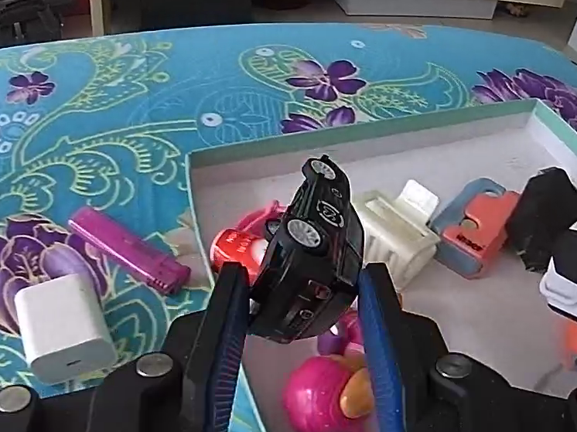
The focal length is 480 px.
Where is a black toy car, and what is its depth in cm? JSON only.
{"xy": [311, 256], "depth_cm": 11.9}
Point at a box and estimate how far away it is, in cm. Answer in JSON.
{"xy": [496, 144], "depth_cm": 35.9}
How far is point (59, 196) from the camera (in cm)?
27.5
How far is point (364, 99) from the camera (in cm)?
38.6
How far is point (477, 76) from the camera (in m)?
0.431
